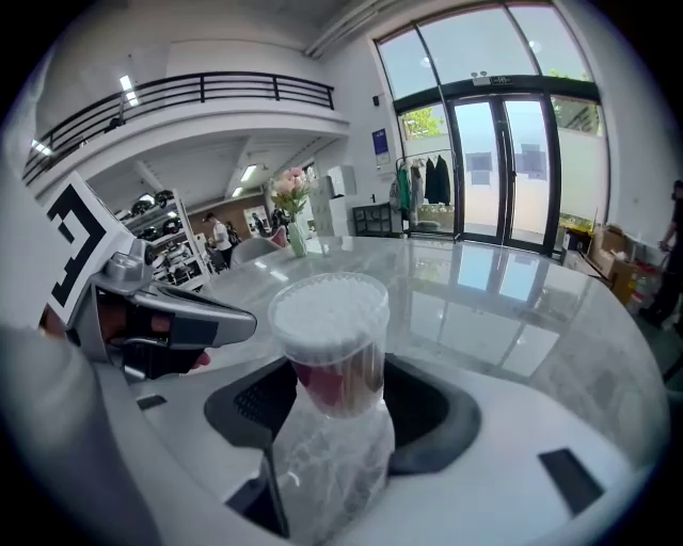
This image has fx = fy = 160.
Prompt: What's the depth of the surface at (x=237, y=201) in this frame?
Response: 5.31 m

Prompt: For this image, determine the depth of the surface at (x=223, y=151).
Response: 2.34 m

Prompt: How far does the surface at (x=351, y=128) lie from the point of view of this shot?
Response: 2.59 m

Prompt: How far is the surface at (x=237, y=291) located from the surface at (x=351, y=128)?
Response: 3.82 m

